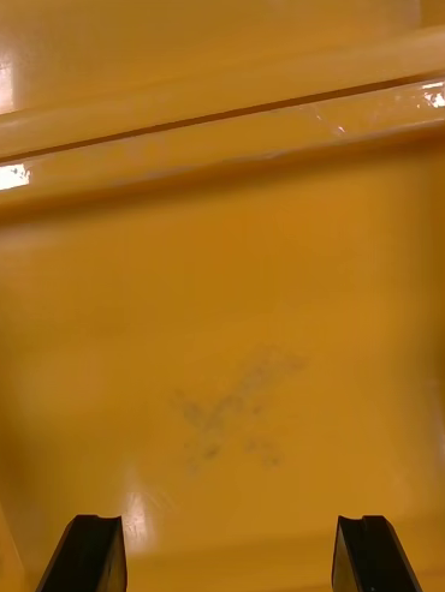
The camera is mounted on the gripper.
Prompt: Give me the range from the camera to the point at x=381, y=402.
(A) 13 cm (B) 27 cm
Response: (B)

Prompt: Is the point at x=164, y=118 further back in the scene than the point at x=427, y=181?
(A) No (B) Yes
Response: (A)

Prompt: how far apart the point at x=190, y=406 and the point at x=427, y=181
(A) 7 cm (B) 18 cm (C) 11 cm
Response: (B)

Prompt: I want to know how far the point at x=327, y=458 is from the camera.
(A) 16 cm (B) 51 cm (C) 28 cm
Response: (C)

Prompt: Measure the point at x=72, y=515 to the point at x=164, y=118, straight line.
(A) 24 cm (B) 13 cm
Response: (A)

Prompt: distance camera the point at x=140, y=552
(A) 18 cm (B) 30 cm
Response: (B)

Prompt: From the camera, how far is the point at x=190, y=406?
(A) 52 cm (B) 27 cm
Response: (B)

